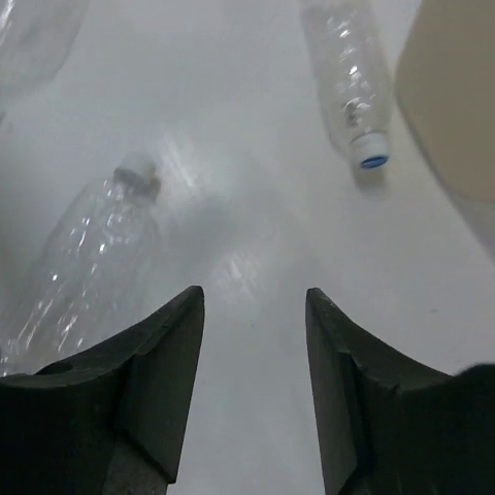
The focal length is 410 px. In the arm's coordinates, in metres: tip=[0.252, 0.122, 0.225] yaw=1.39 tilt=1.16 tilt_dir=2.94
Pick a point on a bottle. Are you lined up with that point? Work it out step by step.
Bottle: at (350, 69)
Where the gripper would land if lowered straight down: (251, 336)
Offset right in the picture ≈ 0.098 m
Offset up in the picture ≈ 0.271 m
Picture right, in the arm's axes = (cos(yaw), sin(yaw)) = (cos(1.39), sin(1.39)) = (0.180, 0.984)
Picture up, in the arm's axes = (-sin(yaw), cos(yaw)) = (-0.984, 0.180)
Move = offset right × picture right + offset up × picture up = 0.098 × (0.180, 0.984) + 0.271 × (-0.984, 0.180) = (-0.249, 0.145) m
Goal = tip + move = (0.252, 0.122) + (-0.249, 0.145) = (0.003, 0.267) m
Length of the move = √((-0.249)² + 0.145²) = 0.288 m
Lined up (within 0.02 m)? 0.288 ≥ 0.02, so no
